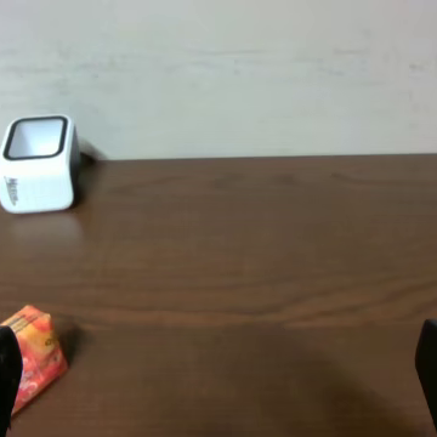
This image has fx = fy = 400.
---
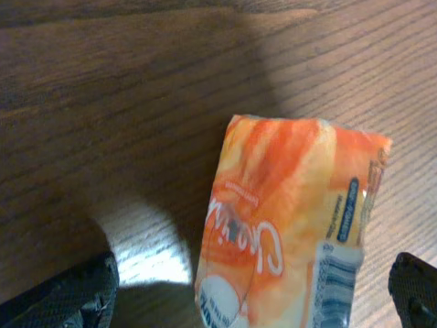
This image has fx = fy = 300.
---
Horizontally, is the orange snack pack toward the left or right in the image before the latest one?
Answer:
left
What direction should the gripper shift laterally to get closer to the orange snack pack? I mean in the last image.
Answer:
right
